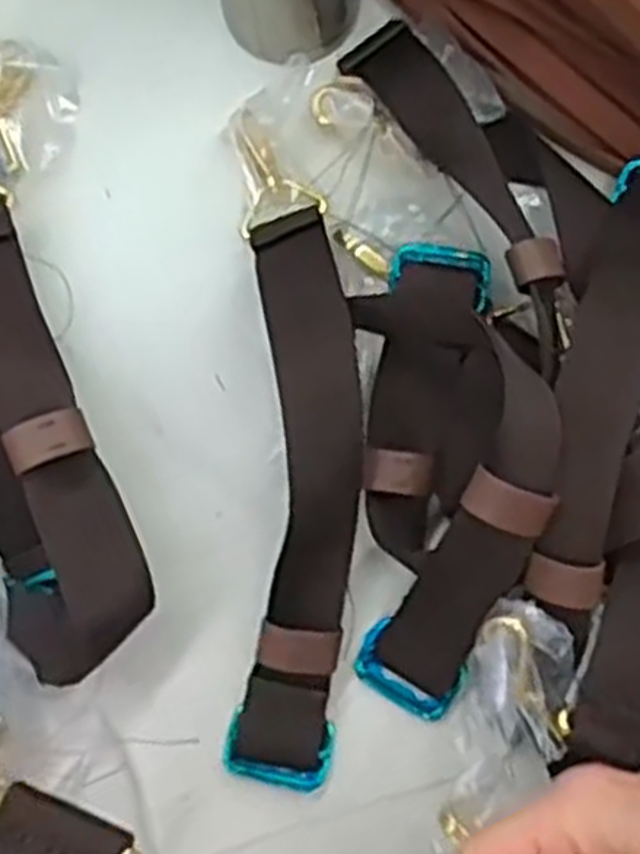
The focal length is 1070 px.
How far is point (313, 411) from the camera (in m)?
0.430
